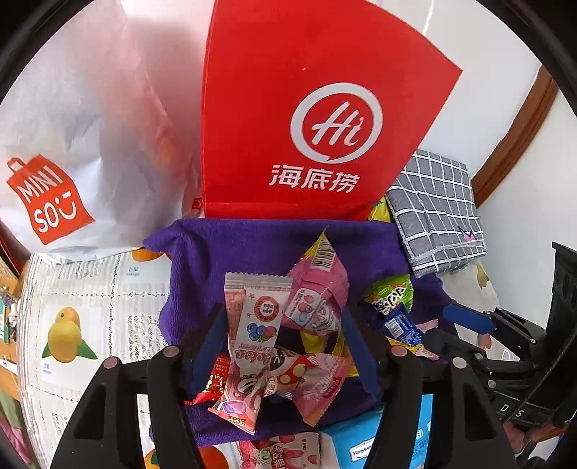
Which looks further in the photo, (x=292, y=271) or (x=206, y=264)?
(x=206, y=264)

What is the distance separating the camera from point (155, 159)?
15.9 centimetres

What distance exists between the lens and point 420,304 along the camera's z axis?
25.9cm

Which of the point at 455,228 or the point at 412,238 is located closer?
the point at 412,238

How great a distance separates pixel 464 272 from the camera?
1.131 feet

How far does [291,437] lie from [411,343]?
15.5 centimetres

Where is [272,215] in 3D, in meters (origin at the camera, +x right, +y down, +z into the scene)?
(-0.013, -0.040, 0.250)

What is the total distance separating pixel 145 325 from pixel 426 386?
0.744ft

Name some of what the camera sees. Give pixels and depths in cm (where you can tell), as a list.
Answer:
- pink mushroom-print packet (309, 375): 14.4 cm
- long white-and-pink berry packet (252, 331): 12.0 cm
- white Miniso bag (72, 152)
- red Hi bag (309, 119): 15.5 cm
- purple cloth (252, 248): 24.6 cm
- pink pouch (317, 292): 16.7 cm

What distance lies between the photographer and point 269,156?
0.184 metres

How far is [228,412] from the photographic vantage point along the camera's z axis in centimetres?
11.9

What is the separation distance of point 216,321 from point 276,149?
0.483 ft

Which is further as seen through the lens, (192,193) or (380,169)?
(192,193)

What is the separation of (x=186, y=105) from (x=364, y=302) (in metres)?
0.316

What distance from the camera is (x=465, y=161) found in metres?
0.384

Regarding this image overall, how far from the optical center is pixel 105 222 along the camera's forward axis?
0.486 ft

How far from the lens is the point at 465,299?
307 mm

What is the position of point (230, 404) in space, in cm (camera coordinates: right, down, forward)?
(-3.6, 10.4, 12.1)
